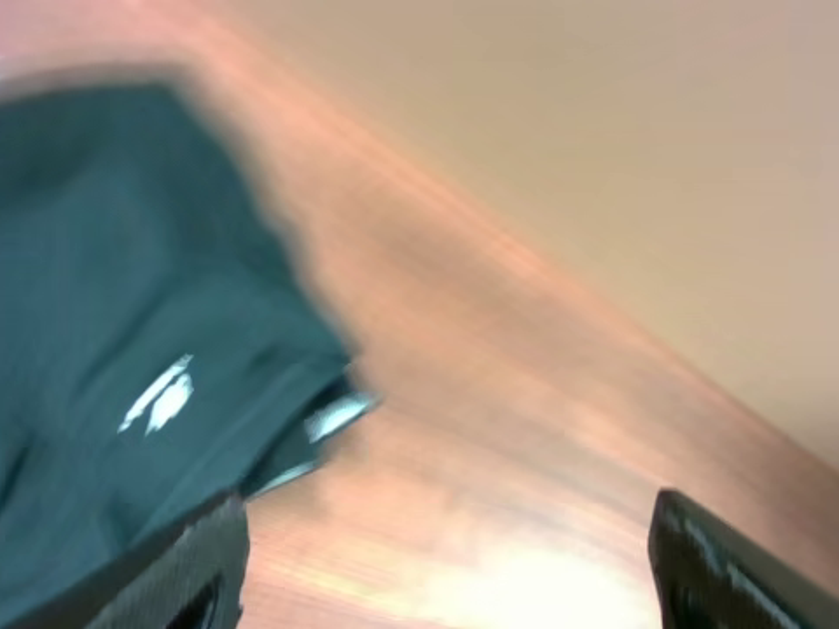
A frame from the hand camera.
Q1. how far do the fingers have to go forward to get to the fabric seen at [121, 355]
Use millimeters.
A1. 156 mm in the pointing direction.

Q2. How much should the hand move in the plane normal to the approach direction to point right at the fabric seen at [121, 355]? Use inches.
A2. It's 6.1 in left and 2.3 in down.

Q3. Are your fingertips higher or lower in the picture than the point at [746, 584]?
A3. In the picture, the fingertips appear higher than the point at [746, 584].

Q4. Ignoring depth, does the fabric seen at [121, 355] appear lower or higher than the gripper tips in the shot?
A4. The fabric seen at [121, 355] is higher in the shot.

